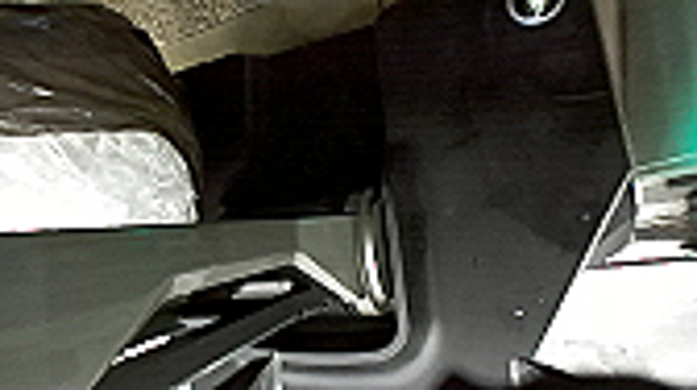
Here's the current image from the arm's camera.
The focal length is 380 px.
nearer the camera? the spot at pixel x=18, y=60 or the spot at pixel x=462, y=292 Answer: the spot at pixel x=18, y=60
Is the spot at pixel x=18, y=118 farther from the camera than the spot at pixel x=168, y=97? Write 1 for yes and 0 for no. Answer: 0
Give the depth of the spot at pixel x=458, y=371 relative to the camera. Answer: approximately 40.6 centimetres
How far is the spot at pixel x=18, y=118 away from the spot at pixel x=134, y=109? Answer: approximately 7.8 centimetres
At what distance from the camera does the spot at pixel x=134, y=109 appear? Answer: approximately 32.4 centimetres
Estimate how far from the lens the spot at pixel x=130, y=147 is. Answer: approximately 30.0 centimetres
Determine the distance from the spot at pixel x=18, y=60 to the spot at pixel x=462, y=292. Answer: approximately 45.5 centimetres
